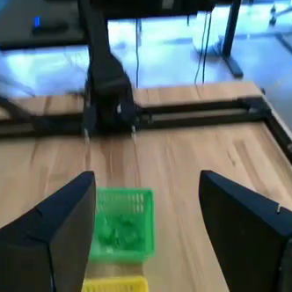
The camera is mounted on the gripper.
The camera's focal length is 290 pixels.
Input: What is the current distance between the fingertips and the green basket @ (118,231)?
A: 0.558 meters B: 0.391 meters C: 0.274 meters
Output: B
